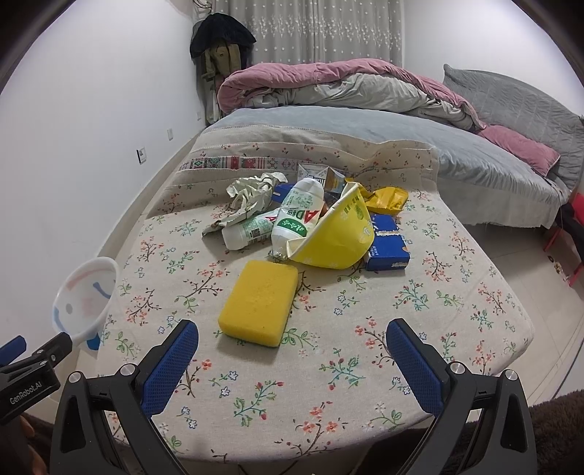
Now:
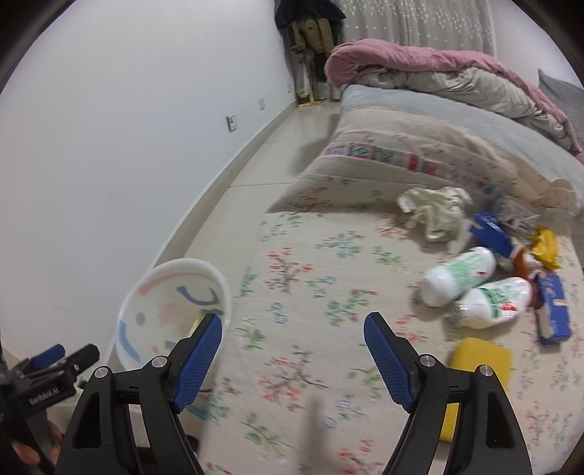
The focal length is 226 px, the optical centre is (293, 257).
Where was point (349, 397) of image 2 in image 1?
[174, 313]
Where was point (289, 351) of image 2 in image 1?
[143, 291]
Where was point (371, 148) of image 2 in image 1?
[203, 160]
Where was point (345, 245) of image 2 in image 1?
[187, 228]
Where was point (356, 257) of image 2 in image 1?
[192, 233]
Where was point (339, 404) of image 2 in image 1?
[168, 318]
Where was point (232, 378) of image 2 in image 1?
[113, 314]
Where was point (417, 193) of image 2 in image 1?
[239, 182]
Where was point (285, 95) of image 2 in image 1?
[195, 122]
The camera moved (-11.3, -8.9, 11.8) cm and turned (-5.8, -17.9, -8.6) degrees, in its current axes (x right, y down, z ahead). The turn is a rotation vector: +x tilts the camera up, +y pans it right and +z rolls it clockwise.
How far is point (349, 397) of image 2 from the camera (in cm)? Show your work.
Same point in image 1: (174, 313)
Lens distortion: too large to triangulate
Estimated depth ≈ 15.3 cm
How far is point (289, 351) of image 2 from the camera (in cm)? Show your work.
Same point in image 1: (143, 291)
Lens distortion: too large to triangulate
Estimated depth ≈ 18.7 cm
